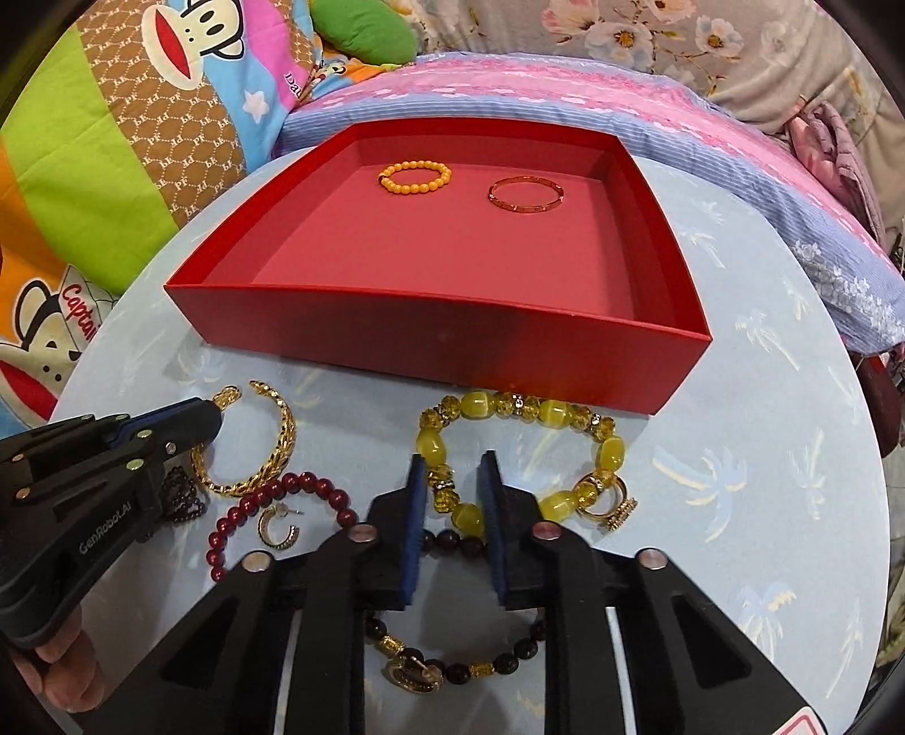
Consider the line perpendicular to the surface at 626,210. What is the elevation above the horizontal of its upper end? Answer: 5 degrees
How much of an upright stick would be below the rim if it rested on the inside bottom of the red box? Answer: 2.0in
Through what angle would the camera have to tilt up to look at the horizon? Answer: 54 degrees
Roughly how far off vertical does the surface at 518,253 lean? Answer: 89 degrees
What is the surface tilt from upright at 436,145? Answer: 6 degrees
